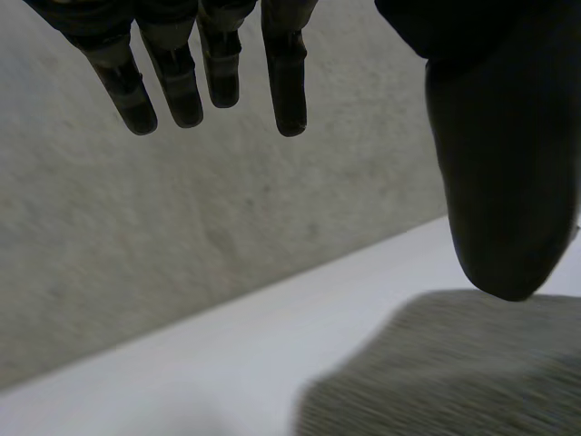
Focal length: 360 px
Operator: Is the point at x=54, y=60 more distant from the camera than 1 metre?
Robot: no
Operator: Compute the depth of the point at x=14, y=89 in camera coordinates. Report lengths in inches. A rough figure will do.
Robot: 18 inches
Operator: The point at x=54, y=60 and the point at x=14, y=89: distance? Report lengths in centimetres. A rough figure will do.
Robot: 6 centimetres
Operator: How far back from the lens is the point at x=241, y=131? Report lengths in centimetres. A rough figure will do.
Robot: 61 centimetres
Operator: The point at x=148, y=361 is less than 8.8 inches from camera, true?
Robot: no
